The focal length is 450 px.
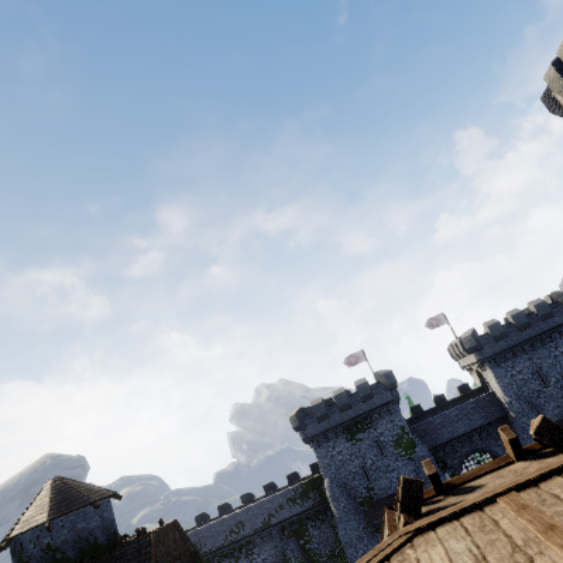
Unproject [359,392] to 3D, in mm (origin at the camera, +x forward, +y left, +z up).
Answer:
(47085, -8064, -11413)

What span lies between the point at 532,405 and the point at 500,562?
47347 mm

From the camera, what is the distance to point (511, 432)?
648 cm

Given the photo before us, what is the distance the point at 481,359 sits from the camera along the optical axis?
151 feet

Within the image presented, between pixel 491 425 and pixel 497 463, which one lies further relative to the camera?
pixel 491 425

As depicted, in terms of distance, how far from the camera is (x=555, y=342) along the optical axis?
149ft

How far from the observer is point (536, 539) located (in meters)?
4.01

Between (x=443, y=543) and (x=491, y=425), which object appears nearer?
(x=443, y=543)

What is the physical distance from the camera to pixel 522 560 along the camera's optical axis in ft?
12.3

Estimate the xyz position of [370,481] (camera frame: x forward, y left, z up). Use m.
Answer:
(45.74, -8.89, -19.80)

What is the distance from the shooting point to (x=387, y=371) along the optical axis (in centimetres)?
4739

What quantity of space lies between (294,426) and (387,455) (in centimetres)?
978

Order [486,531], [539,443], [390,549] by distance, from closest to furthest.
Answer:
[486,531], [390,549], [539,443]

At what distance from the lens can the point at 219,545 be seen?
49749 millimetres

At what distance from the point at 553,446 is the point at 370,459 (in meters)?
43.6

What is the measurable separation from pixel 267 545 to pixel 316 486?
26.5ft

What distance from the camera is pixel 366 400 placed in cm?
4695

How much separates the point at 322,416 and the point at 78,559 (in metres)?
26.8

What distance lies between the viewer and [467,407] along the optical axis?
4815cm

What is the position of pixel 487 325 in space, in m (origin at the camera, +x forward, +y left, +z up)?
(46.31, -21.22, -4.42)

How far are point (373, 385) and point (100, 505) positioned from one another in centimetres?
2857

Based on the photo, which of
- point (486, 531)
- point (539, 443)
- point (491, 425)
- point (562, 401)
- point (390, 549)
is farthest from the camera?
point (491, 425)
